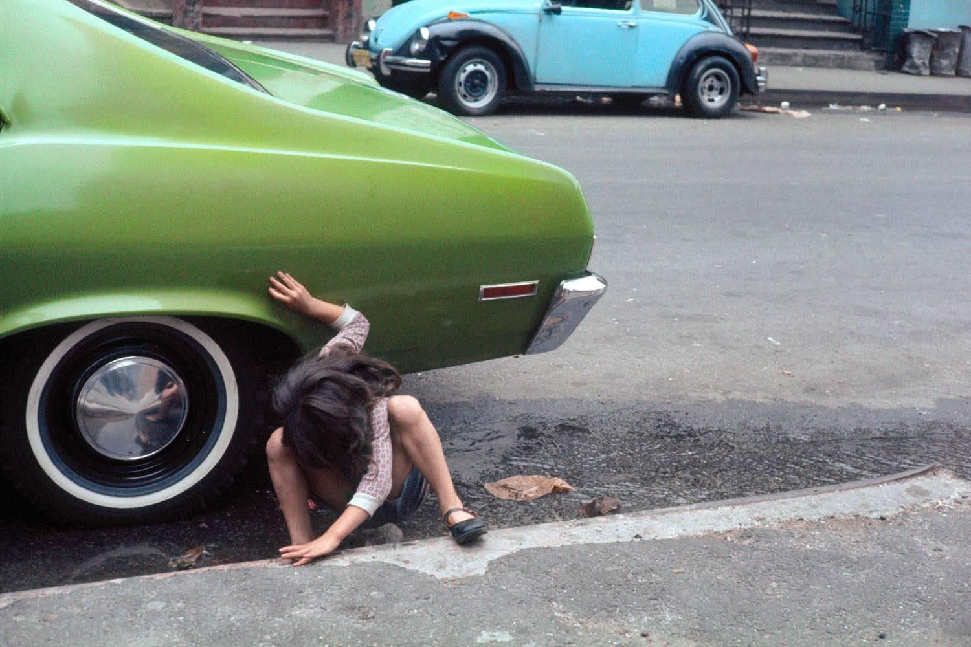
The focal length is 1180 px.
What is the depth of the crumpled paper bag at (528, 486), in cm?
380.7
